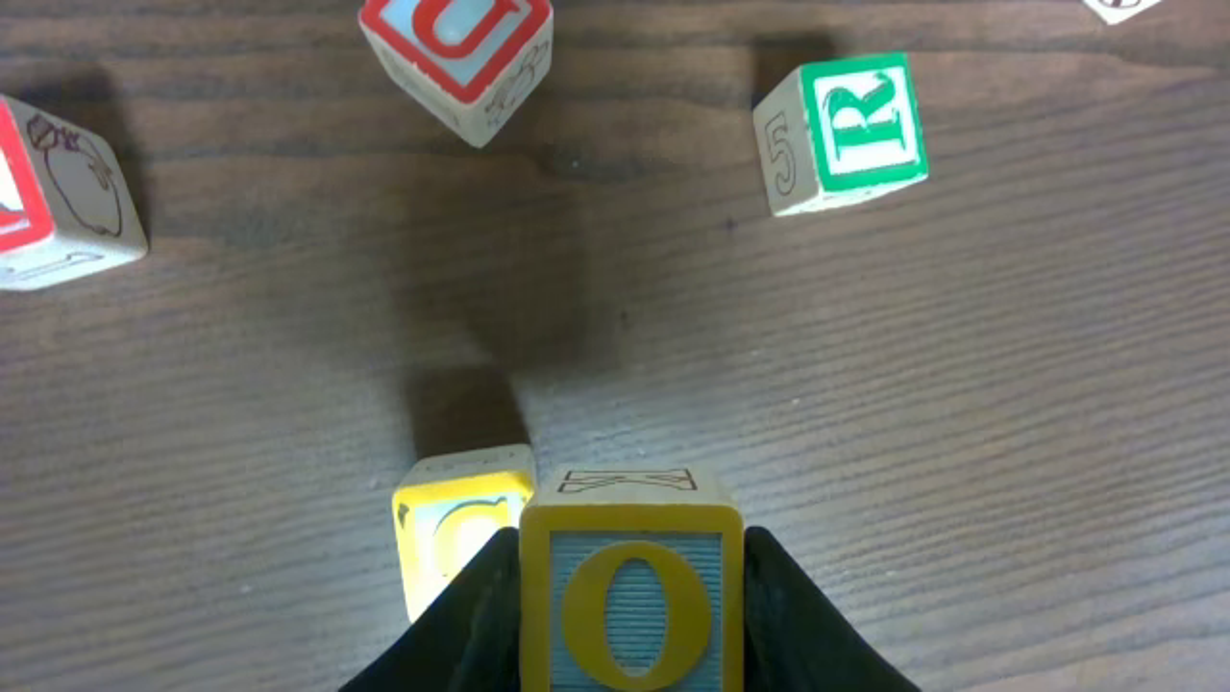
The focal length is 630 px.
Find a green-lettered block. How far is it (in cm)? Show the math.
Pixel: (838, 127)
Edges: (760, 147), (917, 117)
Size in pixels = √((917 − 760)² + (147 − 117)²) = 160 px
True size ≈ 3.8 cm
Depth = focal length × true size / size in pixels = 630 × 3.8 / 160 = 15.0 cm
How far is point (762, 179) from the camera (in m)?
0.171
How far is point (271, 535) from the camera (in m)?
0.156
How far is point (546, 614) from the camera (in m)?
0.080
